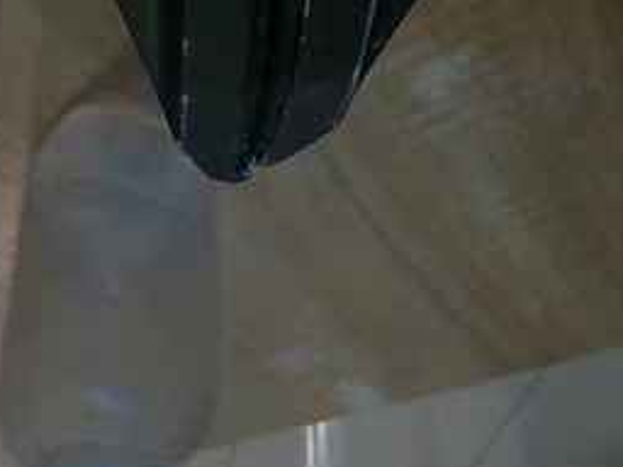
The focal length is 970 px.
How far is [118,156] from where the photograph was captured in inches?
10.49

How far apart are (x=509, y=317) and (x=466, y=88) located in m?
0.126

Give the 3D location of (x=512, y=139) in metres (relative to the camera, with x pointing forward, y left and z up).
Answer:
(0.278, -0.054, 0.026)

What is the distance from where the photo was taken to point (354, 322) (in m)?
0.357

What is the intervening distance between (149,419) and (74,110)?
8.5cm

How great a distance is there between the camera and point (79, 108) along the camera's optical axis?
9.90 inches

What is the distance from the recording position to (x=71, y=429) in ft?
0.750

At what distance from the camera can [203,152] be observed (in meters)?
0.095

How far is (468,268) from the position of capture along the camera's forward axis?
13.09 inches

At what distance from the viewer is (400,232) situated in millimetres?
312

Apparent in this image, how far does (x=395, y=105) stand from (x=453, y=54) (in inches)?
0.83

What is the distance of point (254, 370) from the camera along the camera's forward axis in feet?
1.267

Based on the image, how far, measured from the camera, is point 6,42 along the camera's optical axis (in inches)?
9.07

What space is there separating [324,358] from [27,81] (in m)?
0.182

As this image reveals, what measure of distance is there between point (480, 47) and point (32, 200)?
130mm

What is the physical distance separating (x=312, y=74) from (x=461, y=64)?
0.173 meters

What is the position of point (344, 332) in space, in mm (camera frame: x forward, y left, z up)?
(364, -11, -37)

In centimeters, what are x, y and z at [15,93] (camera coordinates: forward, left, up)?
(24.4, 7.8, 3.7)
